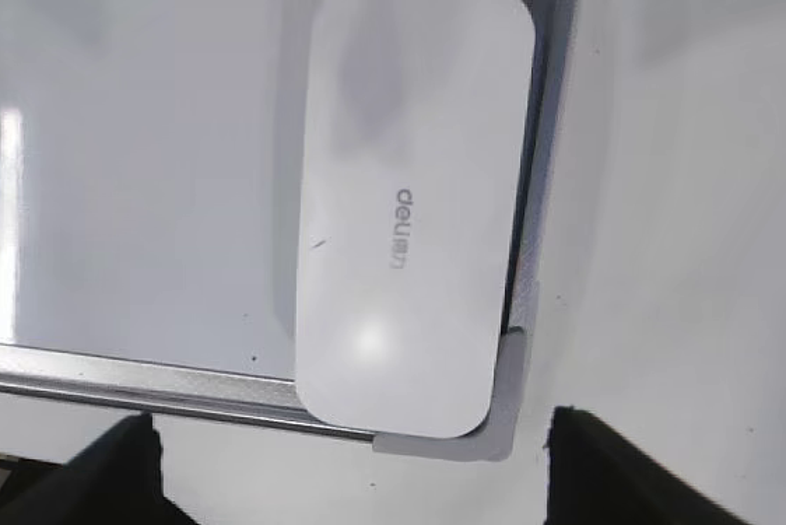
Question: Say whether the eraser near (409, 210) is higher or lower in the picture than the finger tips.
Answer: higher

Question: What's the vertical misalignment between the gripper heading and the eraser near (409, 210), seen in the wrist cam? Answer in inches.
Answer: 0.8 inches up

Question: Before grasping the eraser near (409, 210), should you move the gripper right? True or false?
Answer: true

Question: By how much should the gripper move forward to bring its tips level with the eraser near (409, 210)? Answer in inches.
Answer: 3.4 inches

